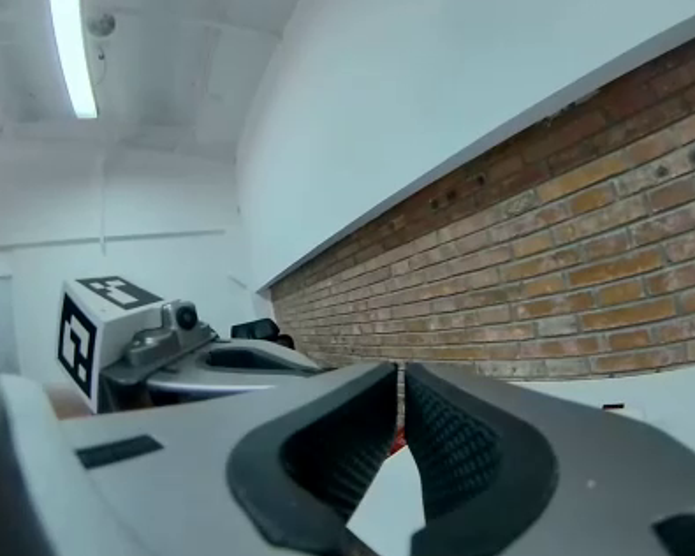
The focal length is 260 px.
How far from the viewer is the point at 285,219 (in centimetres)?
168.6

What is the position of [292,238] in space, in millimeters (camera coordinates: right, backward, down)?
(-334, -1625, -234)

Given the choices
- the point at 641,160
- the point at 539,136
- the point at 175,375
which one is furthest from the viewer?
the point at 539,136

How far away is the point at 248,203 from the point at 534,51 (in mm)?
2567

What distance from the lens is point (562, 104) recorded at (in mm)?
394

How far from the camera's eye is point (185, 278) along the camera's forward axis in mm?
2579

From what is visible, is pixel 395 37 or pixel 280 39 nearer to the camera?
pixel 395 37

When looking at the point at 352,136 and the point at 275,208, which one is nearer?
the point at 352,136

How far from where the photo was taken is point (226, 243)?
2.81 metres

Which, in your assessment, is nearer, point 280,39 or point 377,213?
point 377,213

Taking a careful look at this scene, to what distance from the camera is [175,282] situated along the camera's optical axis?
2526 millimetres

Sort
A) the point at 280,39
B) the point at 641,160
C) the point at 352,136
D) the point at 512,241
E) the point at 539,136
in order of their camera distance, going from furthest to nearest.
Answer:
1. the point at 280,39
2. the point at 352,136
3. the point at 512,241
4. the point at 539,136
5. the point at 641,160

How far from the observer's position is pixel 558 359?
1.881 feet

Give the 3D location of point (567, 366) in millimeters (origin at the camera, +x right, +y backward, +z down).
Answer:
(566, -553, 263)

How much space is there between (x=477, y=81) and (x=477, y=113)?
8.5cm

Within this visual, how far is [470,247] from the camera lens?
765mm

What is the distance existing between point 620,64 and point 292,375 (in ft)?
2.36

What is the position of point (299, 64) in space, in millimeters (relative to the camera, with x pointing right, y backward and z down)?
(-342, -1305, -1238)

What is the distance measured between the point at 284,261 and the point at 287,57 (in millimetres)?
1381

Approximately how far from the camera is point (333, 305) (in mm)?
1623

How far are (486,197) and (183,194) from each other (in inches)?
117.62

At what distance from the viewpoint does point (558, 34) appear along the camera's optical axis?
29.7cm

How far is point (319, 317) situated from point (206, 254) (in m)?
1.61
